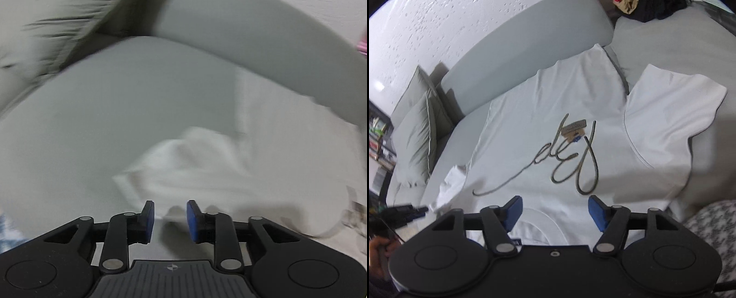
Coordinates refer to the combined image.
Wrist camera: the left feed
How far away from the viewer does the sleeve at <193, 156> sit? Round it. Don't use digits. twenty-nine centimetres
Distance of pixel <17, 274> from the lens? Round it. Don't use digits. four centimetres
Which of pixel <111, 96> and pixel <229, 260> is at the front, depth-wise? pixel <229, 260>
